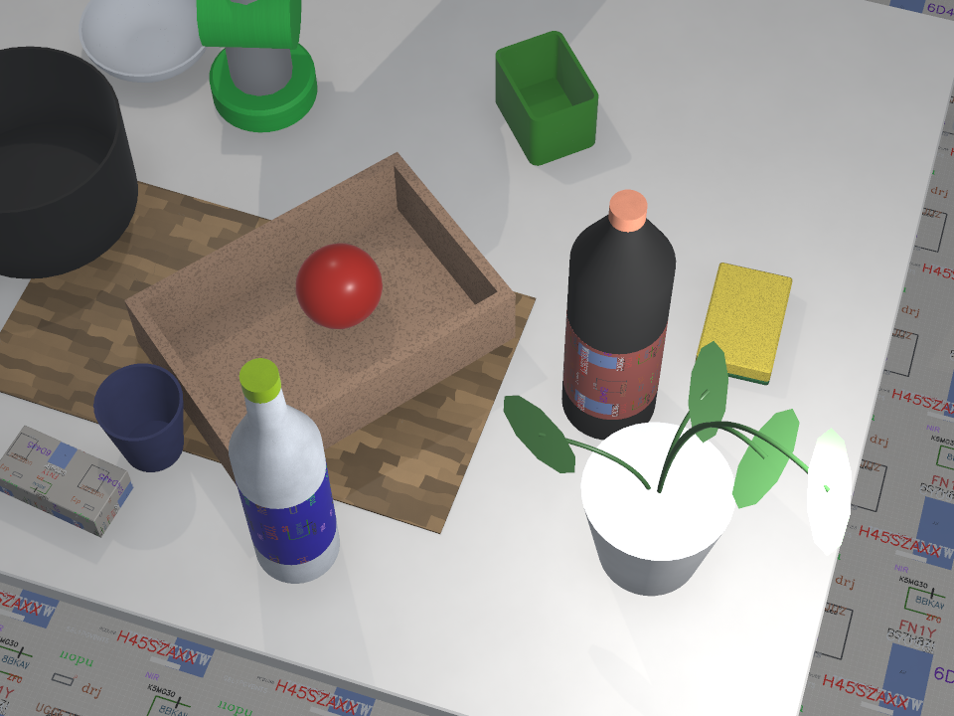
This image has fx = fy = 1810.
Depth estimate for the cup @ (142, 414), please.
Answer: 1.68 m
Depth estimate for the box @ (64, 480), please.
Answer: 1.62 m
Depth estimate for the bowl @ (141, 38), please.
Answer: 1.93 m
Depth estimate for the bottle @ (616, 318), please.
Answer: 1.50 m
